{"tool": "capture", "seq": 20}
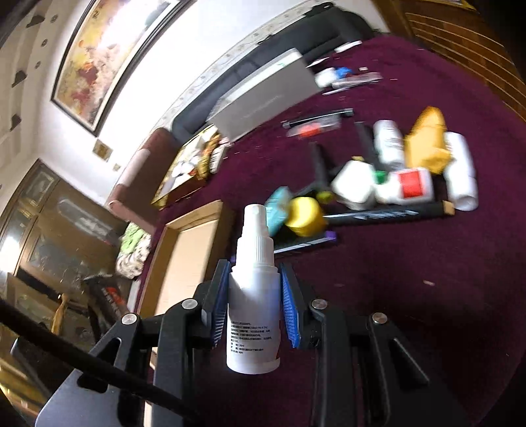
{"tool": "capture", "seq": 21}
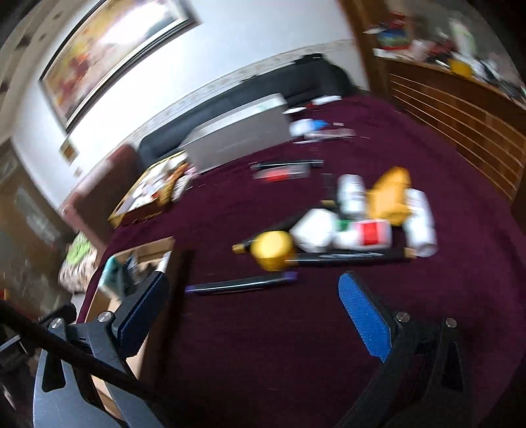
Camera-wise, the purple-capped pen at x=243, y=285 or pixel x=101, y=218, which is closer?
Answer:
purple-capped pen at x=243, y=285
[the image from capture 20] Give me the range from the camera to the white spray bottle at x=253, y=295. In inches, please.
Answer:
3.6
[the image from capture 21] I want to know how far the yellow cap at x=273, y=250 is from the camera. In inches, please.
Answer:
8.7
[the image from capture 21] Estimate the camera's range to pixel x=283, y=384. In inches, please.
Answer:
5.4
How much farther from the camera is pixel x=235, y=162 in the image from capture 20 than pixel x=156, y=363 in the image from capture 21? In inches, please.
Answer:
10.5
